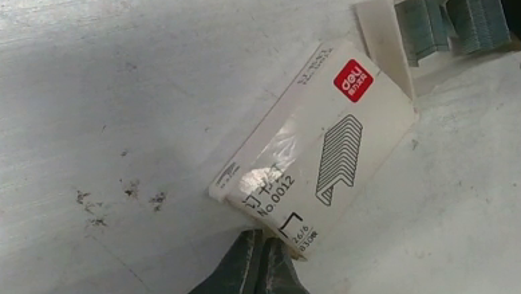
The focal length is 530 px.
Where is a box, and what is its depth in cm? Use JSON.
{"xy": [342, 117], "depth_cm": 13.6}
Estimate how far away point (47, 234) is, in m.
0.129
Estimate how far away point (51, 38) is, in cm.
12.0
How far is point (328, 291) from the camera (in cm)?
16.7
